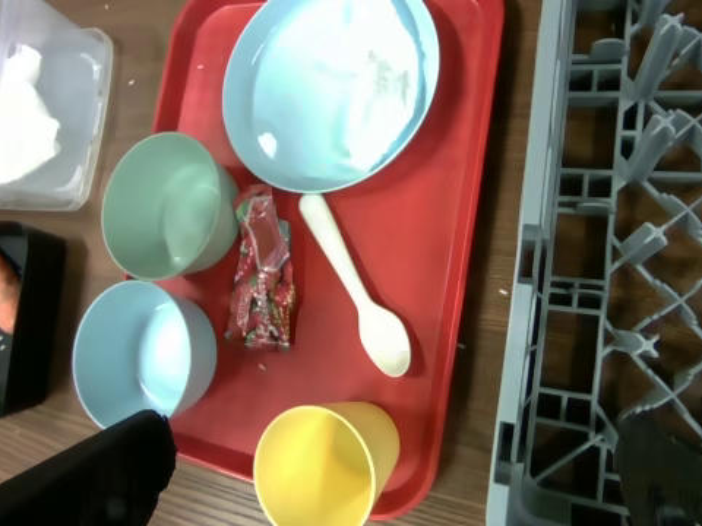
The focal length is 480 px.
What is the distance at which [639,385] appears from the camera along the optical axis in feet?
0.912

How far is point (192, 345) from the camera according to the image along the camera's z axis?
37.2cm

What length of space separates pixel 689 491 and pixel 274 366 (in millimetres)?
335

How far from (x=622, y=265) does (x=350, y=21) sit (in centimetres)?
27.8

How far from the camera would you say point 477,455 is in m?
0.314

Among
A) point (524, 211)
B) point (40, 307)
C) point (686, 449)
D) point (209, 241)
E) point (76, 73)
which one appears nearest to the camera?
point (686, 449)

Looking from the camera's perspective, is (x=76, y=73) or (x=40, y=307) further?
(x=76, y=73)

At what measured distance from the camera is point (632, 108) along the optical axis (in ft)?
0.953

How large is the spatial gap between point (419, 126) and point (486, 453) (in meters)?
0.234

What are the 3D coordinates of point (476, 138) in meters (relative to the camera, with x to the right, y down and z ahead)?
(0.091, -0.090, 0.335)

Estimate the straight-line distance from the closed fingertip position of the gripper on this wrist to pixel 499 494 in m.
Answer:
0.155

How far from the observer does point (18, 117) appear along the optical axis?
516 mm

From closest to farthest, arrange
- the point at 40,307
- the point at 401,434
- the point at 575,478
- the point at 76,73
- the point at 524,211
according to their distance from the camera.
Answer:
the point at 524,211, the point at 575,478, the point at 401,434, the point at 40,307, the point at 76,73

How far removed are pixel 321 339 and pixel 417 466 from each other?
0.115 metres

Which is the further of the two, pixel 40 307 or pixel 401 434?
pixel 40 307

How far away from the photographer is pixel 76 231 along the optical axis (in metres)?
0.489

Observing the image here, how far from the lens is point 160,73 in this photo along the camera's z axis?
1.546 feet

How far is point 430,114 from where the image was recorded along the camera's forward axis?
0.355 m

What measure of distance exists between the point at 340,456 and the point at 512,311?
18.4 cm

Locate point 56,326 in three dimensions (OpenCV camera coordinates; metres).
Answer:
(-0.284, 0.062, 0.483)

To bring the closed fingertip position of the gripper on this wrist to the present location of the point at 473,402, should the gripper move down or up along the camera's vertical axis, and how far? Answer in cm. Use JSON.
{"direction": "down", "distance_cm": 6.1}

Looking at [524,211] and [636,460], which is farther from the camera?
[524,211]

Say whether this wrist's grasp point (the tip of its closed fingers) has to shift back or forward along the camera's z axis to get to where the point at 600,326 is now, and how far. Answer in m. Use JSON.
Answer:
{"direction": "forward", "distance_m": 0.184}

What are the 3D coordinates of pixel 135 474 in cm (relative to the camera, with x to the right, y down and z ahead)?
(-3.7, 3.7, 8.6)

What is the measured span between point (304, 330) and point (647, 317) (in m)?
0.238

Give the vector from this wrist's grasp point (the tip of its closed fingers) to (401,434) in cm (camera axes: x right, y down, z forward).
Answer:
(2.8, 8.7, 23.9)

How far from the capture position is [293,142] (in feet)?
1.296
